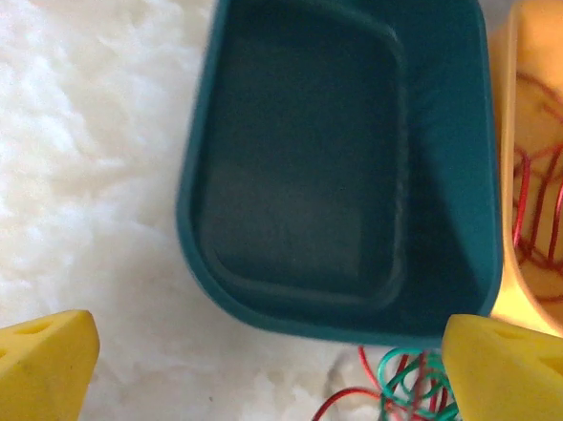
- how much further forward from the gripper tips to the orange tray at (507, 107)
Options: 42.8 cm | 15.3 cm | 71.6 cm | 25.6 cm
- 15.3 cm
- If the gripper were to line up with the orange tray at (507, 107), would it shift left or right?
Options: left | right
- right
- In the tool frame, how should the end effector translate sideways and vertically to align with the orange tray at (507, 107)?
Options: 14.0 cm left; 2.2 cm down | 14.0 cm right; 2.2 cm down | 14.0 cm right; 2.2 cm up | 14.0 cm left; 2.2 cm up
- 14.0 cm right; 2.2 cm up
